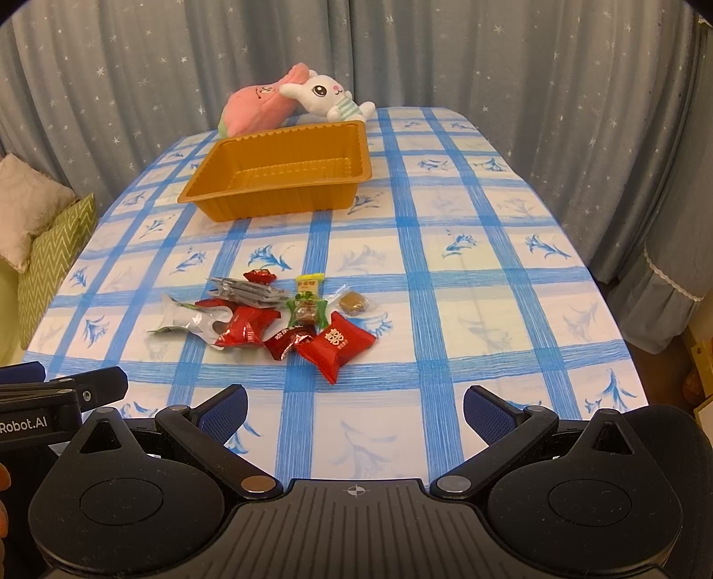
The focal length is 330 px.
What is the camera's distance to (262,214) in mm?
453

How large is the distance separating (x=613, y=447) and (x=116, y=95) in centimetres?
122.3

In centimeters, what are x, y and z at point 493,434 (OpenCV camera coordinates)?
(4.7, 4.3, 10.1)

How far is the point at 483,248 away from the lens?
1.249 ft

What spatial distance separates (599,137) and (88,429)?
128.7 centimetres

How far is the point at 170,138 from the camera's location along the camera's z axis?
0.83m

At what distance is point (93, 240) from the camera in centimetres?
47.4

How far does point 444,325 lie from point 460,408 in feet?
0.28

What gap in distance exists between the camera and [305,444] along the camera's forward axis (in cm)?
24.6

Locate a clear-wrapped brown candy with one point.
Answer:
(354, 303)

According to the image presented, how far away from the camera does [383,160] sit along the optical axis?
1.788 feet

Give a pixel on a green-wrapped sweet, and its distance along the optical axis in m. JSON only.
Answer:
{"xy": [308, 310], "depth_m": 0.318}

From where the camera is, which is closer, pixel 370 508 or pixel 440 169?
pixel 370 508

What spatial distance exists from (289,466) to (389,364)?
12.2 centimetres

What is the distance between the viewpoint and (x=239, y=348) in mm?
311

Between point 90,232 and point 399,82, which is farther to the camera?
point 90,232

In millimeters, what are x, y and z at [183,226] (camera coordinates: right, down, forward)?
(-274, -130, 467)

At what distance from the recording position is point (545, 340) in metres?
0.29

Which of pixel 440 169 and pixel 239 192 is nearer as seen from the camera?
pixel 239 192
